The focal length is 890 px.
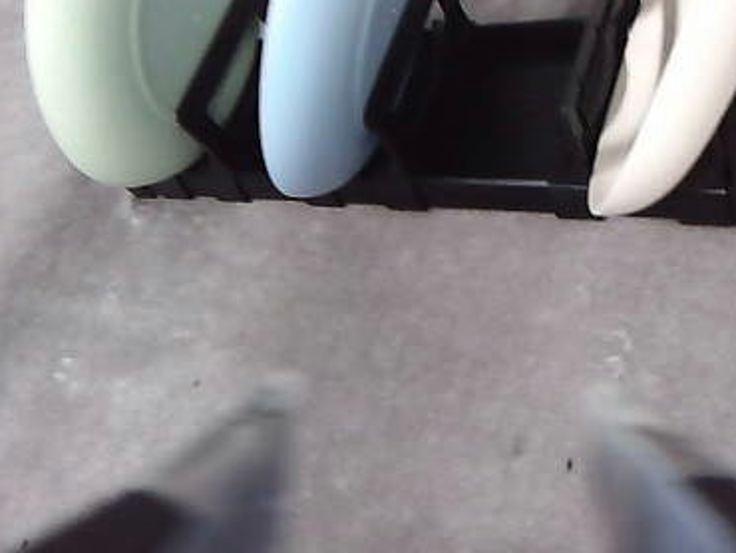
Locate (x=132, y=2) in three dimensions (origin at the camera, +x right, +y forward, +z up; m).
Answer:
(-0.116, 0.449, 0.135)

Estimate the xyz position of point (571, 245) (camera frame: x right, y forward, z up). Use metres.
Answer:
(0.097, 0.421, 0.015)

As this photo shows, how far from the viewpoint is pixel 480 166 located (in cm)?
46.7

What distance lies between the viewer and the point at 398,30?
43.6 cm

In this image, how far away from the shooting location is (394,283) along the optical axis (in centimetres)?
46.3

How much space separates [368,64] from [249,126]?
6.70 inches

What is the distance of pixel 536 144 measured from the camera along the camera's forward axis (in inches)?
17.98

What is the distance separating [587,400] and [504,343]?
51 mm

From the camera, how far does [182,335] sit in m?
0.521

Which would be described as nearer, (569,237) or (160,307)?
(569,237)

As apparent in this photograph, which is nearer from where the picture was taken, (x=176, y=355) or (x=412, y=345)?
(x=412, y=345)

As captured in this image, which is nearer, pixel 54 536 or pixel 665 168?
pixel 54 536

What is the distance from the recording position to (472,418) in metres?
0.405

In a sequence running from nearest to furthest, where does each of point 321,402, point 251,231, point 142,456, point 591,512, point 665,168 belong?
point 665,168 < point 591,512 < point 321,402 < point 142,456 < point 251,231

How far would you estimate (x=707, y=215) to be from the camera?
38.3cm

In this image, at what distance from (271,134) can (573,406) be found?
0.567ft

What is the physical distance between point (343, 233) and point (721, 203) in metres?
0.207

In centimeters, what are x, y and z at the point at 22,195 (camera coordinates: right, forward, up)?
(-24.8, 67.1, 5.9)

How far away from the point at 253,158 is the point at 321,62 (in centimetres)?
19.0

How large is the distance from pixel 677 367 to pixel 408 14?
0.215 m

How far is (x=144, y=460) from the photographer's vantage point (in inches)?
19.27

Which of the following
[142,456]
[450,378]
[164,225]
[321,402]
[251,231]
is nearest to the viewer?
[450,378]

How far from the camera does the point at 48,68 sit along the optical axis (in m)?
0.432
